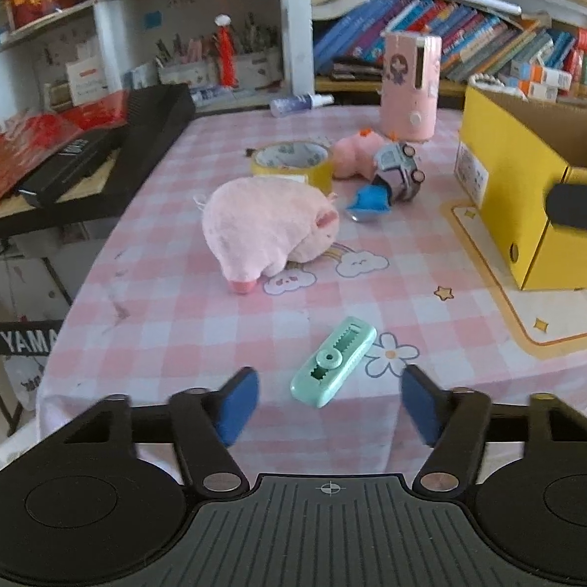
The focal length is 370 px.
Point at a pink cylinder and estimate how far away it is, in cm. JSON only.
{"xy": [409, 86], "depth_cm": 45.8}
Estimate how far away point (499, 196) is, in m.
0.32
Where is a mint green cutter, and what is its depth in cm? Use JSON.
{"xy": [333, 361], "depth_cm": 22.3}
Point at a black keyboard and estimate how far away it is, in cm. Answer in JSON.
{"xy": [66, 167], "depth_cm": 40.2}
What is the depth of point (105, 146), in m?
0.46
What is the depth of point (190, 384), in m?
0.23
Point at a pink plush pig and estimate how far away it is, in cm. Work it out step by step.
Position in the image: (270, 232)
Opposite edges: (210, 251), (323, 193)
Size in pixels = sqrt((323 - 210)**2 + (251 - 193)**2) = 127 px
Physical size ~ 9.8 cm
Depth = focal length * physical size / size in pixels = 370 * 9.8 / 127 = 28.6 cm
